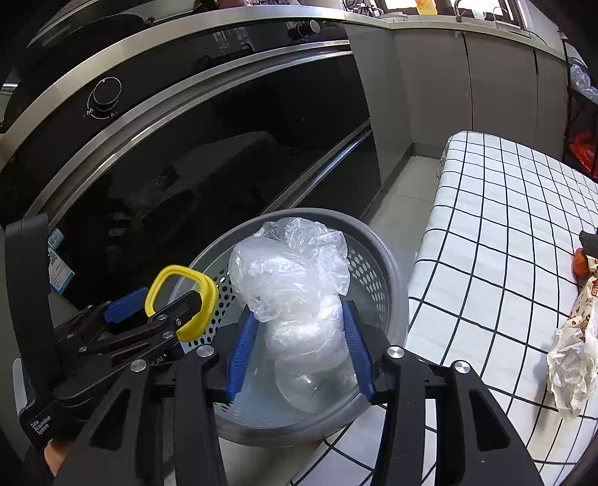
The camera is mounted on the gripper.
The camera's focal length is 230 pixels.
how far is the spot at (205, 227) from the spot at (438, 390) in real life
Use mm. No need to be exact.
384
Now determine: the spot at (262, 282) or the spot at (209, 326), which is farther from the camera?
spot at (209, 326)
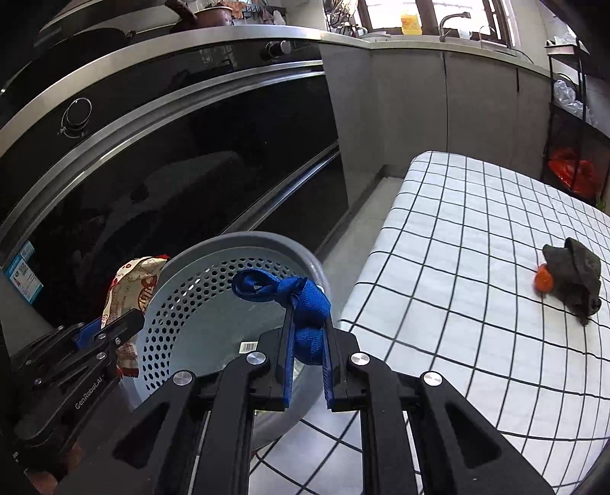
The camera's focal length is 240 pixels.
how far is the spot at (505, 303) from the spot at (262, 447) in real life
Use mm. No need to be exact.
257
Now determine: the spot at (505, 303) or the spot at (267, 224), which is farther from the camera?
spot at (267, 224)
